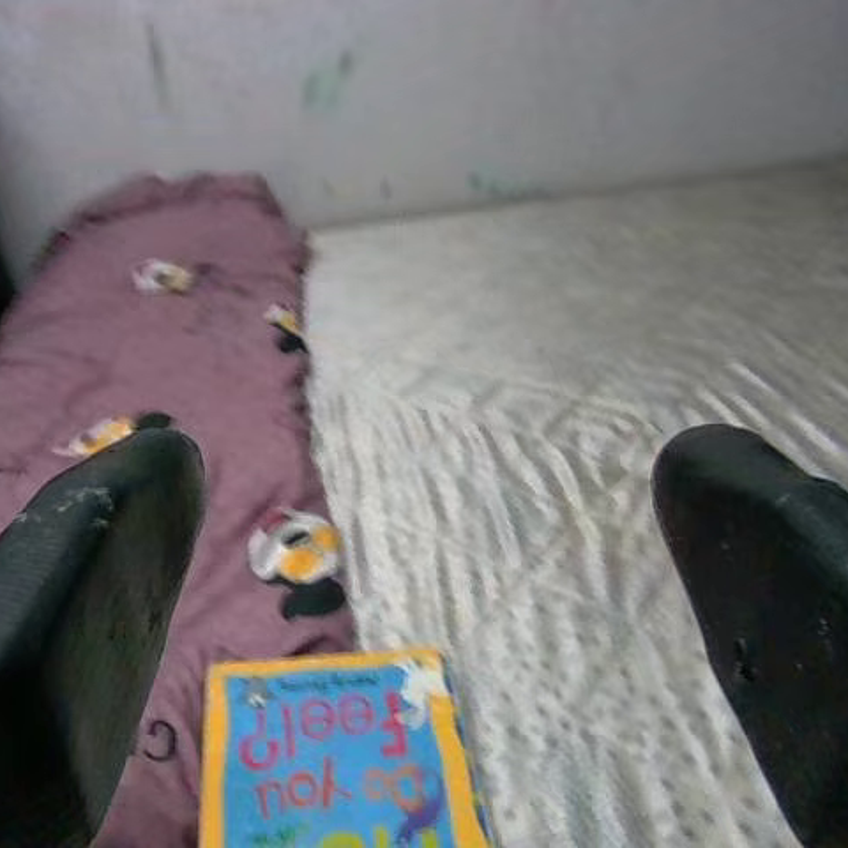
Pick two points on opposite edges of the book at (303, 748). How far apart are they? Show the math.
Physical size: about 16.0 cm
Opposite edges: (204, 748), (465, 748)
Apparent size = 465 - 204 = 261 px
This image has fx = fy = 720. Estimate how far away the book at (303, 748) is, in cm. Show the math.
Depth = focal length * physical size / apparent size = 720 * 16.0 / 261 = 44.1 cm
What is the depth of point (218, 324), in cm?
101.4
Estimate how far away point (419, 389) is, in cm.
85.6
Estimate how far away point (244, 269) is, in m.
1.176
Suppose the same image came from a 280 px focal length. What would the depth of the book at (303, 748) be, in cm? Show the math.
Depth = focal length * physical size / apparent size = 280 * 16.0 / 261 = 17.2 cm
